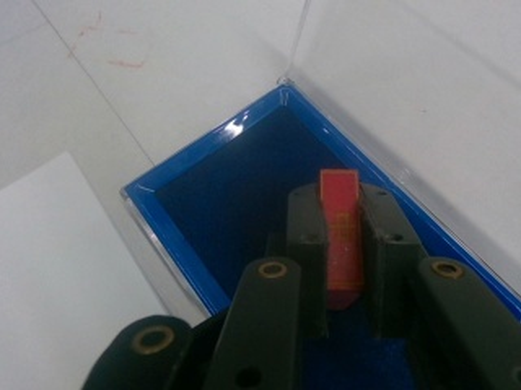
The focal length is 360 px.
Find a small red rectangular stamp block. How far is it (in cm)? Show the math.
Location: (337, 181)
Edges: (338, 169), (344, 307)
Size in pixels = sqrt((344 - 338)^2 + (307 - 169)^2) = 138 px
Real size ≈ 3.9 cm
Distance = focal length * real size / size in pixels = 360 * 3.9 / 138 = 10.2 cm
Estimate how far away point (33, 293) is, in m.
0.137
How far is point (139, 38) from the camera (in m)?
0.193
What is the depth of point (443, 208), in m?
0.151
